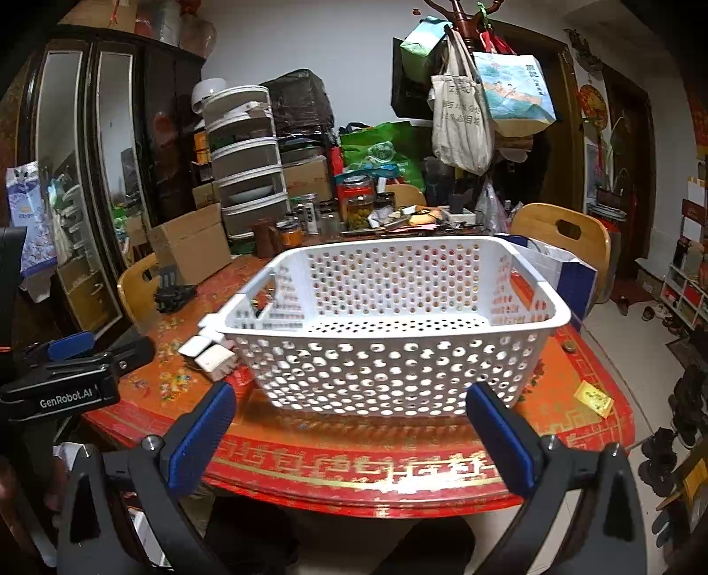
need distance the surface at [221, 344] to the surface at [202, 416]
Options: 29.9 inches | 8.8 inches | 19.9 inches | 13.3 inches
13.3 inches
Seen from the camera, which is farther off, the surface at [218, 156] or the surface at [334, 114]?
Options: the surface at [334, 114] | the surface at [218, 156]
the surface at [334, 114]
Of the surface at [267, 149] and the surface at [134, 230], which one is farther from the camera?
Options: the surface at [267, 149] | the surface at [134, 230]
the surface at [134, 230]
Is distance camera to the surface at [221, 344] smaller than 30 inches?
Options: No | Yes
Yes
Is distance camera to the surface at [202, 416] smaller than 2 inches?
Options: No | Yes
No
